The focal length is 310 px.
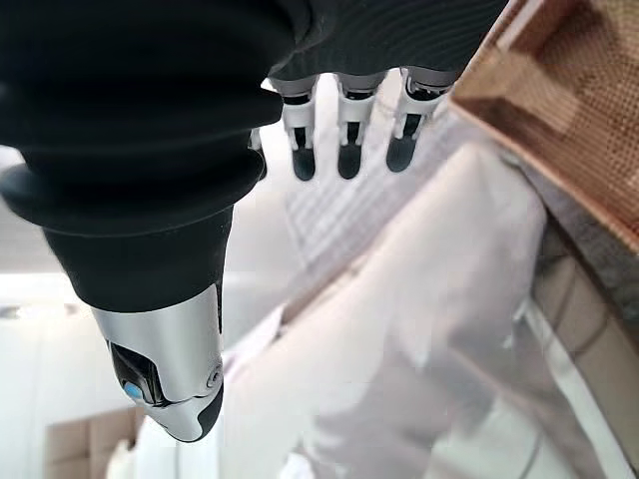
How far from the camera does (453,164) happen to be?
476mm

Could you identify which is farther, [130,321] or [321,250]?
[321,250]

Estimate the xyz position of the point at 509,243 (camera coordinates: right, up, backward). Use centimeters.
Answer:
(24.8, 1.1, -38.6)

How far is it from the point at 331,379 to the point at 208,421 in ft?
1.091

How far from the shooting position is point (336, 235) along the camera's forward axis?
1.049 meters

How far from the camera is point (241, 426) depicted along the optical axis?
0.594 meters

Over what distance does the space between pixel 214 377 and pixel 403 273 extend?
0.354 m

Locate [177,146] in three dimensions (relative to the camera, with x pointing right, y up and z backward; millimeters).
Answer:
(-21, 18, -52)

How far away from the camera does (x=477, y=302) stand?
0.356 metres

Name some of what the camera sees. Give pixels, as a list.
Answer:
- basket [579, 100]

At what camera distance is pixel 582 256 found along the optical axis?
1.255 ft

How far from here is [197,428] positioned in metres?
0.081

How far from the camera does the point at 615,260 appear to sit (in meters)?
0.470

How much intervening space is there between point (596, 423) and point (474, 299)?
0.171m

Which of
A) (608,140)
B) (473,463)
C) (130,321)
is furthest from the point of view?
(608,140)

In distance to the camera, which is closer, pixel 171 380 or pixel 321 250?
pixel 171 380

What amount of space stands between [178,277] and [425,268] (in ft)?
1.228

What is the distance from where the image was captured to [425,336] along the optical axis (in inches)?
13.79
